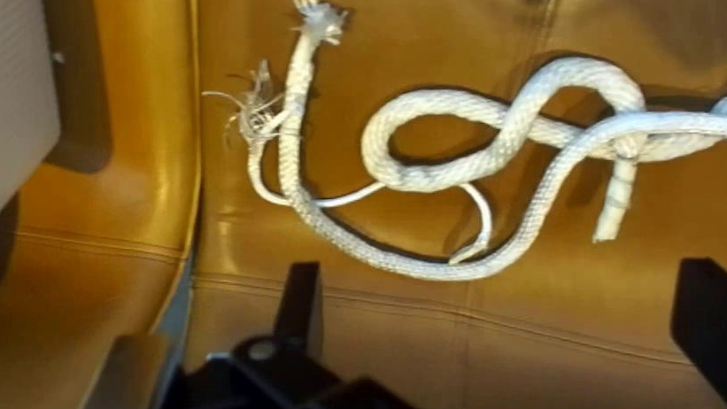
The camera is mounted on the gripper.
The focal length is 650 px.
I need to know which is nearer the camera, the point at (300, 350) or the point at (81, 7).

point at (300, 350)

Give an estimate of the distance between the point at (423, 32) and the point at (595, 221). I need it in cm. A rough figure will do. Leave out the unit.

18

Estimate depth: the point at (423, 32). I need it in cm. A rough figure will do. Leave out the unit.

41

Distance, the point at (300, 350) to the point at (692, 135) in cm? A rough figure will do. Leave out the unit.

37

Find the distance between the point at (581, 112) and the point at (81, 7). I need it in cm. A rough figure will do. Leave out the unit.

33

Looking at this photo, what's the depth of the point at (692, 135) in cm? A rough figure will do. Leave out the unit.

41

